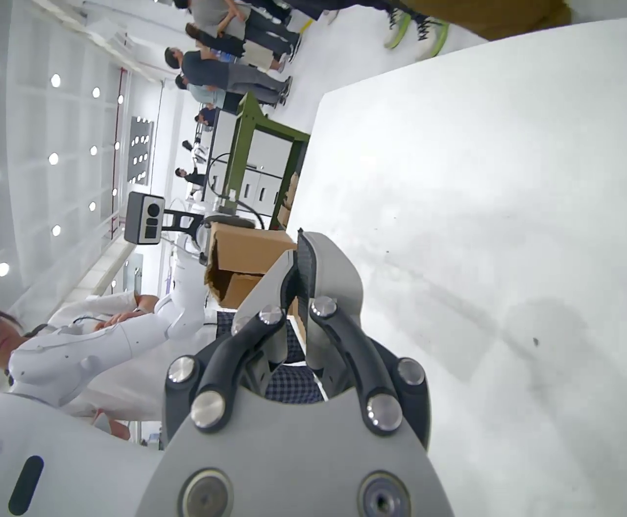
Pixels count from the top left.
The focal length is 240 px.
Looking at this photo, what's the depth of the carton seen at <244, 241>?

21.3 cm

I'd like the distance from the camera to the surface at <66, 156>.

409.0 cm

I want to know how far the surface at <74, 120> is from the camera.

411.3 cm

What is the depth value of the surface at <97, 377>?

61.6 cm

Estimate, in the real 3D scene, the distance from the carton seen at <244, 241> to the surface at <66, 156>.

613.8 cm

